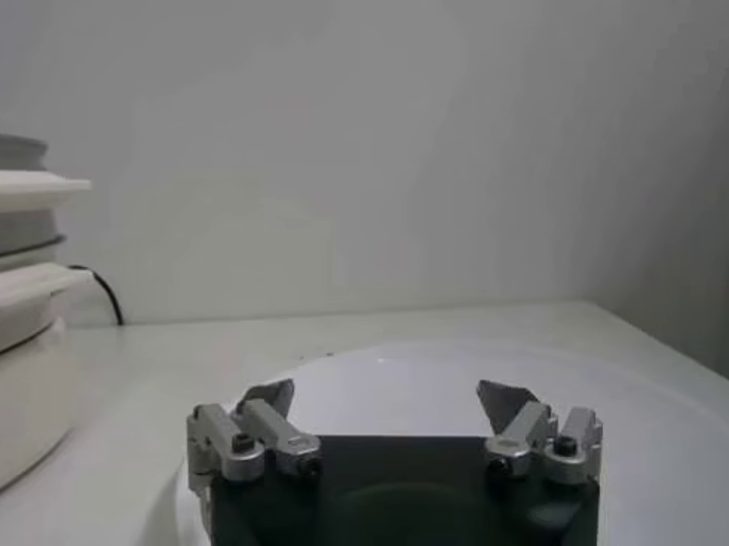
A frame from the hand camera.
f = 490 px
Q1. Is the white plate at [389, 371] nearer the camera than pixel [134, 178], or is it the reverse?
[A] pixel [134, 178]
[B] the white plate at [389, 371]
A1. [B] the white plate at [389, 371]

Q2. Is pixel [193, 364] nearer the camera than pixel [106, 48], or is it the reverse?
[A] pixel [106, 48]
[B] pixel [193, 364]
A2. [B] pixel [193, 364]

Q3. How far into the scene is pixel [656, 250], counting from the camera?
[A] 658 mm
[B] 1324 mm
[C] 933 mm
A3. [A] 658 mm

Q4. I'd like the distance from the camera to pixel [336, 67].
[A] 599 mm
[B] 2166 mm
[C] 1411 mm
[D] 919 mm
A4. [A] 599 mm

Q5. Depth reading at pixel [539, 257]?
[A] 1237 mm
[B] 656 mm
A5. [B] 656 mm

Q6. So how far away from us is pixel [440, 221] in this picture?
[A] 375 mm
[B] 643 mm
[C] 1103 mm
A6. [B] 643 mm

